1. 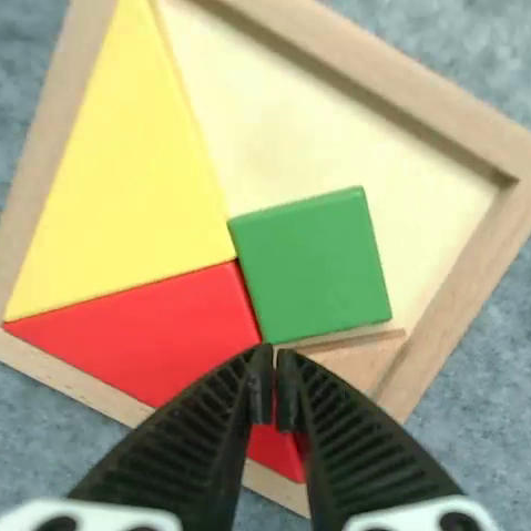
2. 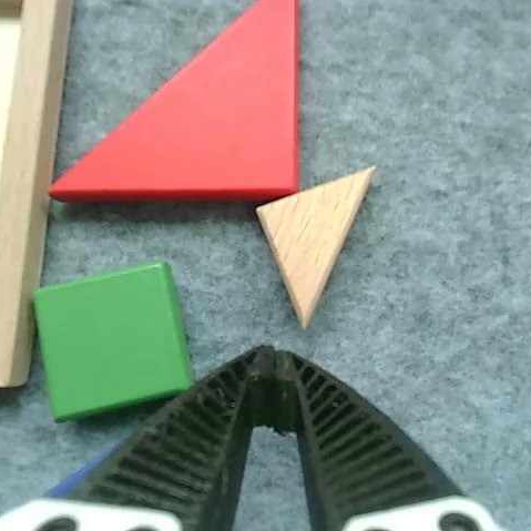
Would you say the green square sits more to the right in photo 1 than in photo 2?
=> yes
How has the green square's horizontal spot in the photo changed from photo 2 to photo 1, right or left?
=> right
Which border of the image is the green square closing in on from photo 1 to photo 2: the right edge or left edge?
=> left edge
